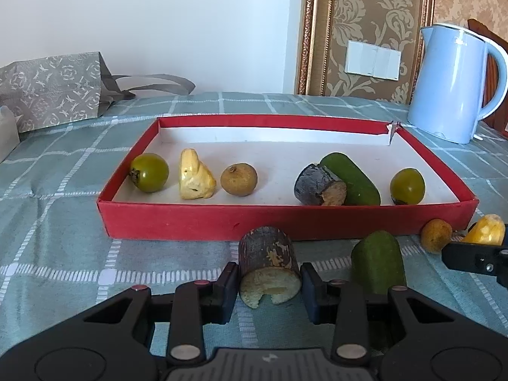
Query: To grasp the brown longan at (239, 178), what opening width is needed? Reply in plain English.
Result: The real width of the brown longan at (239, 178) is roughly 3.1 cm.
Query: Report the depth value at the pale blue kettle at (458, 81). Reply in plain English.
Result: The camera sees the pale blue kettle at (458, 81) at a depth of 41.8 cm.
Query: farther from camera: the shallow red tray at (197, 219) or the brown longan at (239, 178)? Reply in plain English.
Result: Between the shallow red tray at (197, 219) and the brown longan at (239, 178), the object deeper in the scene is the brown longan.
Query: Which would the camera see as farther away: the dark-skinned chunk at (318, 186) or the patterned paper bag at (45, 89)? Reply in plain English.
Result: Comparing the patterned paper bag at (45, 89) and the dark-skinned chunk at (318, 186), the more distant object is the patterned paper bag.
